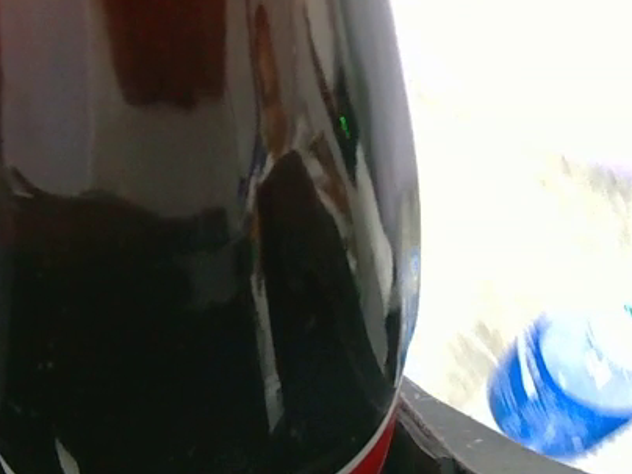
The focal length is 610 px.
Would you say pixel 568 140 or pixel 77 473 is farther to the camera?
pixel 568 140

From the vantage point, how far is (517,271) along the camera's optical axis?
53.1 centimetres

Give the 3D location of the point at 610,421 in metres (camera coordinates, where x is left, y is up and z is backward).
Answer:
(-0.136, -0.086, -0.293)

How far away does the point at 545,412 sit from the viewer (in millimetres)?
308

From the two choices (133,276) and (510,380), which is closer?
(133,276)

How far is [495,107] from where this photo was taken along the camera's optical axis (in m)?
0.65

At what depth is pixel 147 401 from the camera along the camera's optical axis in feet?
0.21

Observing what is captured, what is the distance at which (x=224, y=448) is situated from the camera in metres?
0.07

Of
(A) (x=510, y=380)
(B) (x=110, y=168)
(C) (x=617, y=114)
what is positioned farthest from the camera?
(C) (x=617, y=114)

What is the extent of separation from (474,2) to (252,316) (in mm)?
597

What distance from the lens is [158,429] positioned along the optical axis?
64mm

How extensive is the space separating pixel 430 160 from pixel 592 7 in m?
0.18

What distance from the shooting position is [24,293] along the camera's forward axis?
60 millimetres

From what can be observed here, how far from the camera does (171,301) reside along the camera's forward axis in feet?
0.20

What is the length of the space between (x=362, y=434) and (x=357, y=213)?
0.101 feet

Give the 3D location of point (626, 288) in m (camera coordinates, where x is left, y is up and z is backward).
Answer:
(-0.253, -0.044, -0.531)

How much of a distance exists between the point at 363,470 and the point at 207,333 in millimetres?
37
